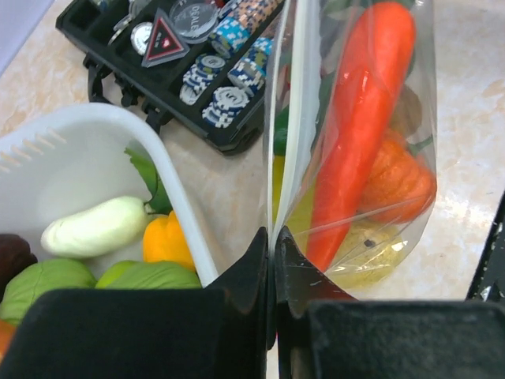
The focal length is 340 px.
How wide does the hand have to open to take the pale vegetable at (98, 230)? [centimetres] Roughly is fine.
5 centimetres
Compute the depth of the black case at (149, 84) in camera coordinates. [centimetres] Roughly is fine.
40 centimetres
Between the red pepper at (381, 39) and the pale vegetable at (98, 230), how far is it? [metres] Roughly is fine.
0.32 metres
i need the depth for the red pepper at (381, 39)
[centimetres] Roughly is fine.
20 centimetres
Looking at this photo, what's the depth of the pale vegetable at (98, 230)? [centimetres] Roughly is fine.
35 centimetres
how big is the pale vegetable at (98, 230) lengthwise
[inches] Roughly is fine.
4 inches
